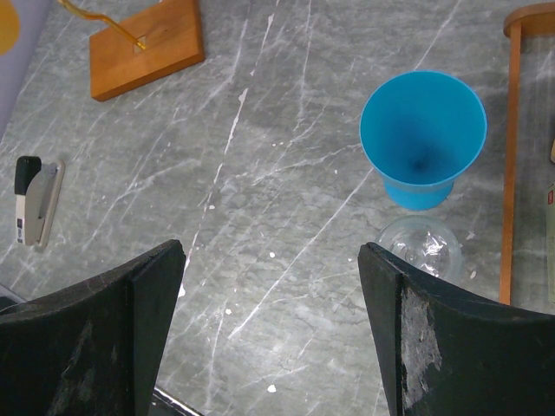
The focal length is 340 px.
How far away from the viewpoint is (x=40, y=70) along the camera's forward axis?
65.6 centimetres

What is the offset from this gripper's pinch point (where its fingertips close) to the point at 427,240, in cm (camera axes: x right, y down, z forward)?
(12.9, 1.4, 14.7)

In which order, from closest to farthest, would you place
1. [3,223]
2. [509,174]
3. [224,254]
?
[509,174] → [224,254] → [3,223]

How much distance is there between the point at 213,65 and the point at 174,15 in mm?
110

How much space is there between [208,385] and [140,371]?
1.264 feet

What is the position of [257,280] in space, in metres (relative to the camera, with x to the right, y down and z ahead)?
(-0.033, 0.095, 0.434)

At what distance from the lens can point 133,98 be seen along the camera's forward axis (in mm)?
558

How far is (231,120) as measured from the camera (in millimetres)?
485

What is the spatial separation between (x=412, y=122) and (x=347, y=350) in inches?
10.04

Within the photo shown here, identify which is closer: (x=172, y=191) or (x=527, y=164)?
(x=527, y=164)

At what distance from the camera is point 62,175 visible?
0.59 meters

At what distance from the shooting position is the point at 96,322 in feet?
0.25

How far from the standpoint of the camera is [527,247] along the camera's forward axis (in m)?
0.34

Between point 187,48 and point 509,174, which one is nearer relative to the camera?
point 509,174

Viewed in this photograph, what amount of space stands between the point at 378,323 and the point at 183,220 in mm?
407

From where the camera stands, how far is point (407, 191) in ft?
0.84

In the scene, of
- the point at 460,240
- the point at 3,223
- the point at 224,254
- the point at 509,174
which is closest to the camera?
the point at 509,174

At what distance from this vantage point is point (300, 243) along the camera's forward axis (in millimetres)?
422

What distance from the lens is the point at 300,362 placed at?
0.40m

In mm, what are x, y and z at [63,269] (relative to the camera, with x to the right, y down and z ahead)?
(-362, 104, 555)

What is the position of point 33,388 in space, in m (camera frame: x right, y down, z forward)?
(-0.045, 0.033, 0.060)

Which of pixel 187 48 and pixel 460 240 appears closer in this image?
pixel 460 240

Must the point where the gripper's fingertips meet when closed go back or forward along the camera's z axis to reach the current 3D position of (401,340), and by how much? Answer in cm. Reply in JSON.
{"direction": "back", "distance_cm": 4.9}

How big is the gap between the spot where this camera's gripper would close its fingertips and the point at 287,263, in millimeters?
280

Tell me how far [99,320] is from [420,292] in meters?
0.08

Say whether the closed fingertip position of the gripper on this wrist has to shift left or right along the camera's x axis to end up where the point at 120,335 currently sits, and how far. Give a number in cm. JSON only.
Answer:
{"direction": "left", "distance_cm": 3.9}

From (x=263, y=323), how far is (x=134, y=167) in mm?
314
